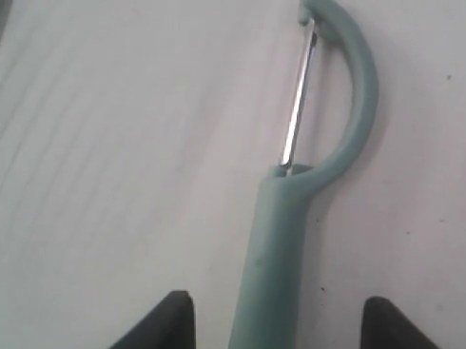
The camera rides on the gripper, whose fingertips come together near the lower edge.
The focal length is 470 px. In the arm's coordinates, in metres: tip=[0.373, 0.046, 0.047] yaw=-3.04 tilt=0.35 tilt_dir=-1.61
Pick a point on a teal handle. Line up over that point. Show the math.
Teal handle: pixel (273, 285)
Spot straight below the gripper: (272, 310)
Offset right in the image ≈ 0.000 m
Offset up in the image ≈ 0.007 m
Image right, in the arm's axes = (cos(yaw), sin(yaw)) = (cos(-3.04), sin(-3.04)) = (-0.995, -0.101)
Image up, in the arm's axes = (-sin(yaw), cos(yaw)) = (0.101, -0.995)
Move = offset right × image right + offset up × image up = 0.000 × (-0.995, -0.101) + 0.007 × (0.101, -0.995) = (0.001, -0.007) m
Target = tip + move = (0.373, 0.046) + (0.001, -0.007) = (0.374, 0.039) m
Distance to move = √(0.001² + (-0.007)²) = 0.007 m
Already lined up (within 0.02 m)? 0.007 < 0.02, so yes
